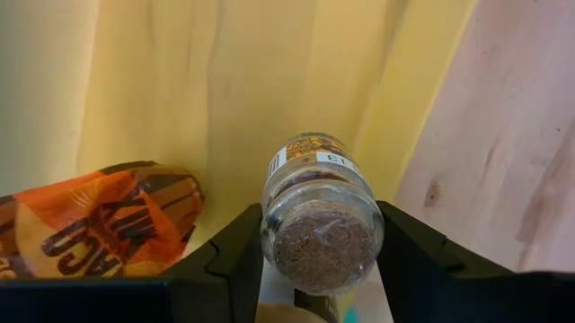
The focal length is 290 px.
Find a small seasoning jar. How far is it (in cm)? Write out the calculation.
Location: (322, 223)
Edges: (263, 213), (380, 213)
Size in pixels = 380 - 263 = 117 px
Physical size ≈ 3.4 cm
Depth = focal length * physical size / size in pixels = 290 * 3.4 / 117 = 8.4 cm
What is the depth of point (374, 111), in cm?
17.3
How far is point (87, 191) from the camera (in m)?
0.12
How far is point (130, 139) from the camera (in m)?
0.18
